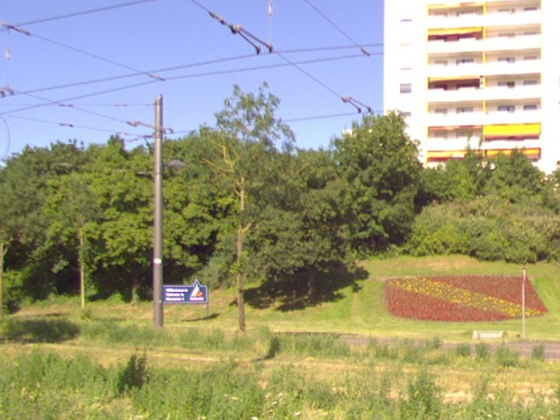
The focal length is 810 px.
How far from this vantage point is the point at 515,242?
5102 cm

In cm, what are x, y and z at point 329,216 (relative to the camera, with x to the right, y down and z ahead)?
(276, 35, 4425)

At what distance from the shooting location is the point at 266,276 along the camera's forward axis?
54.1m

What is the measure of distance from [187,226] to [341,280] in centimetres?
1164

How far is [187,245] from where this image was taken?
5612 centimetres

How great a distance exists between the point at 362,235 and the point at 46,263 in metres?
25.2

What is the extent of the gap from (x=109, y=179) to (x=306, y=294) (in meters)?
16.2

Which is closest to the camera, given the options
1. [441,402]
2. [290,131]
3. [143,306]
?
[441,402]

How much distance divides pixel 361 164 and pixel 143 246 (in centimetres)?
1463

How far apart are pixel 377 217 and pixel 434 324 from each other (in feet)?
40.0

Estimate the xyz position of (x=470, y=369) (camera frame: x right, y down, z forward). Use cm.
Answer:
(405, 331, 1683)

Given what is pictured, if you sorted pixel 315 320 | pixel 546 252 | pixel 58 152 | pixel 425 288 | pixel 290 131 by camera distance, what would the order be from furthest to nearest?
pixel 58 152 → pixel 546 252 → pixel 425 288 → pixel 315 320 → pixel 290 131

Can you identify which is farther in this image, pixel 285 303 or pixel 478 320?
pixel 285 303

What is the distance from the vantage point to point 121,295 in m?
62.4

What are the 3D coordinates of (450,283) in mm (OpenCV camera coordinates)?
(10396, 4287, 48687)

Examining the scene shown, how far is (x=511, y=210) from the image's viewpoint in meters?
56.0

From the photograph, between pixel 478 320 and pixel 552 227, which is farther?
pixel 552 227

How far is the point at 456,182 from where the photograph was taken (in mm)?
58934

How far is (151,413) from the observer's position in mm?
8636

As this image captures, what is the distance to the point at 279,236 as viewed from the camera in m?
43.8

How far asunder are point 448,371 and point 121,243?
129ft

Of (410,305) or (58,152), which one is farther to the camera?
(58,152)

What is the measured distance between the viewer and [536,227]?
5253 centimetres
